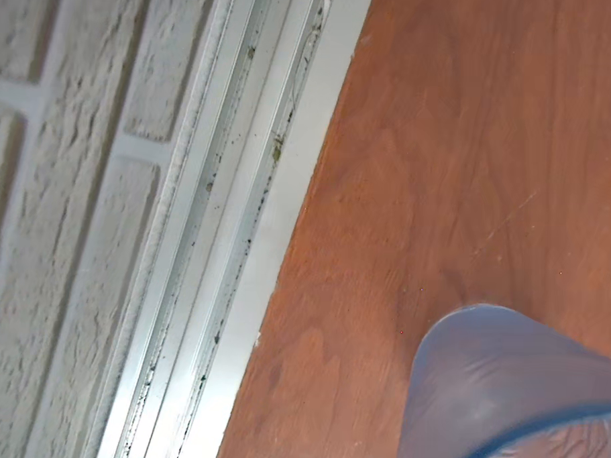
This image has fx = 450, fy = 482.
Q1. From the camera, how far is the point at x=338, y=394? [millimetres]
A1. 215

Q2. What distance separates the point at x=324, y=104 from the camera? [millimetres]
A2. 219

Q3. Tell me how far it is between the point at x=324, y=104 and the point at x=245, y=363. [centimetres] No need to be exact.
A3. 12

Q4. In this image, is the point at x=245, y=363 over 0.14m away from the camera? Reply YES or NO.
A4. YES.

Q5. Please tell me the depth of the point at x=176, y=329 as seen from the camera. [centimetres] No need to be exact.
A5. 27

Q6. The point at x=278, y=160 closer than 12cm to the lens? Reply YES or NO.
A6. NO.

